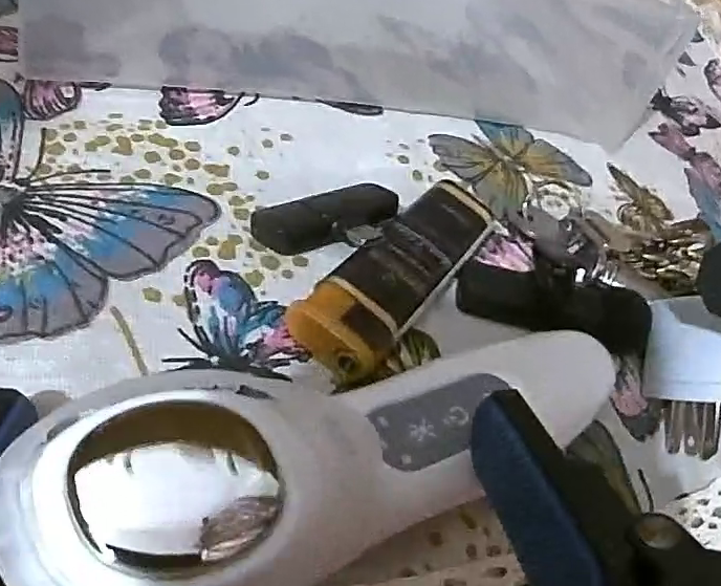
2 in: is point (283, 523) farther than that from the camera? Yes.
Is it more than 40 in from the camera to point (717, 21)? No.
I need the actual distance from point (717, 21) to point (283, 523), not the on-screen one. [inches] 20.1 in.
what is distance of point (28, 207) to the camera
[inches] 5.5 in.
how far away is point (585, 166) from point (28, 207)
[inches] 8.3 in.
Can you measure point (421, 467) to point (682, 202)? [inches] 8.8 in.
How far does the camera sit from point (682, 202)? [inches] 10.7 in.
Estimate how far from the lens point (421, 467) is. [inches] 4.4 in.
